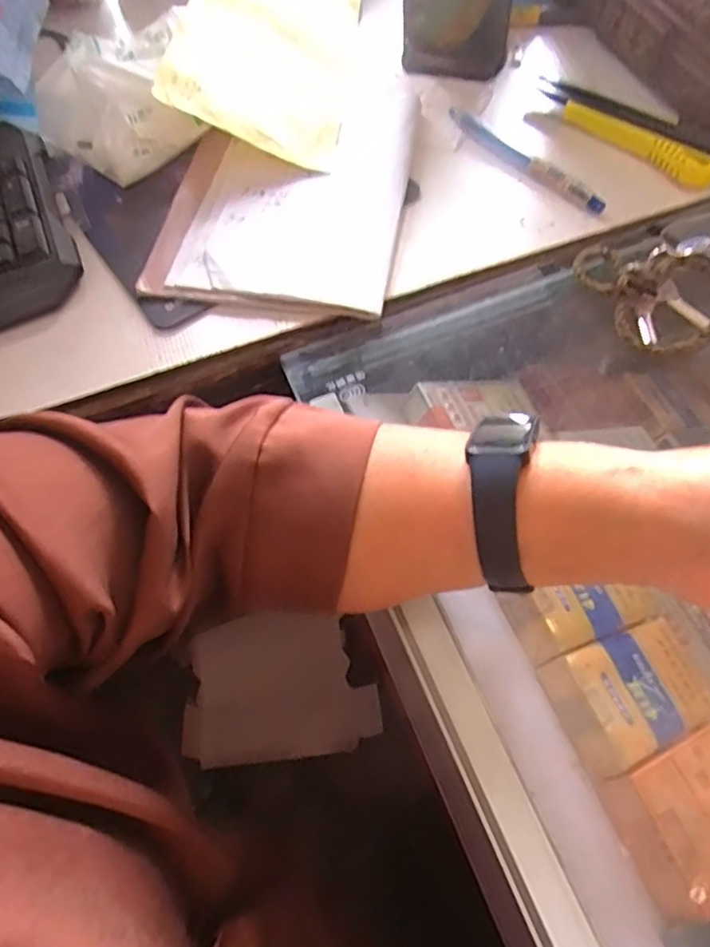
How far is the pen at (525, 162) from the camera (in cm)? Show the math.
Edges: (450, 117), (605, 210)
Actual size across the line of sight ≈ 12.2 cm
Size in the image = √((605 − 450)² + (210 − 117)²) = 181 px
Focal length ≈ 610 px
Distance = focal length × actual size / size in the image = 610 × 12.2 / 181 = 41.1 cm
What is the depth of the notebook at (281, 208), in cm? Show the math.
Edges: (138, 289), (403, 77)
Actual size across the line of sight ≈ 22.8 cm
Size in the image = √((403 − 138)² + (289 − 77)²) = 339 px
Distance = focal length × actual size / size in the image = 610 × 22.8 / 339 = 41.0 cm
